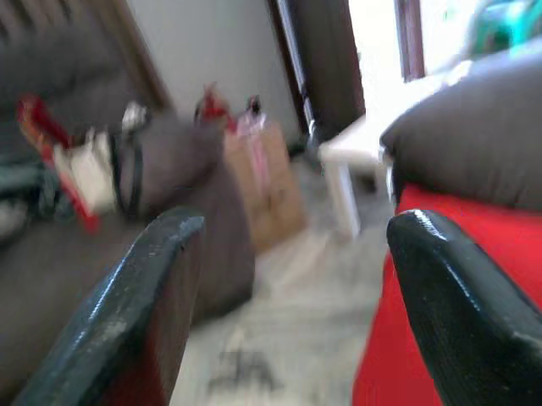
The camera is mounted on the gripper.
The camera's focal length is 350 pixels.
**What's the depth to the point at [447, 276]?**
6.9 centimeters.

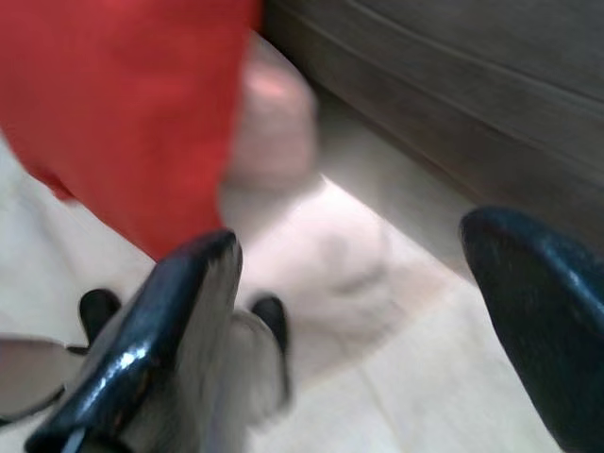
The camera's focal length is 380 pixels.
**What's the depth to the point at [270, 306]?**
61.9 centimeters.

